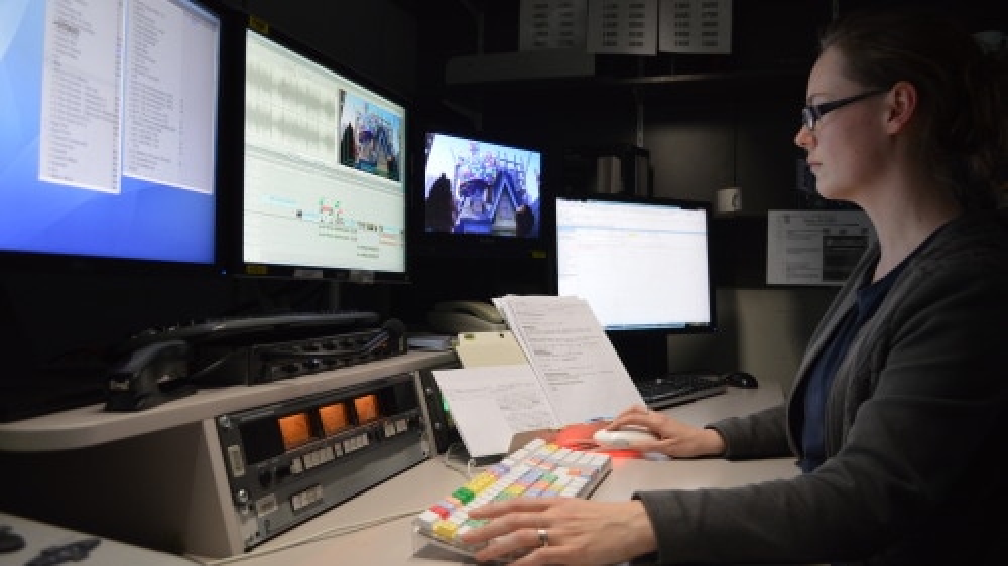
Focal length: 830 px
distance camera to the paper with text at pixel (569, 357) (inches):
58.6
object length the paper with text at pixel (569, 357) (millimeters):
273
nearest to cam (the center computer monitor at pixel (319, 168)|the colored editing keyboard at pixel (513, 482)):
colored editing keyboard
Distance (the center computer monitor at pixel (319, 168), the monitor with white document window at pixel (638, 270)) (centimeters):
91.0
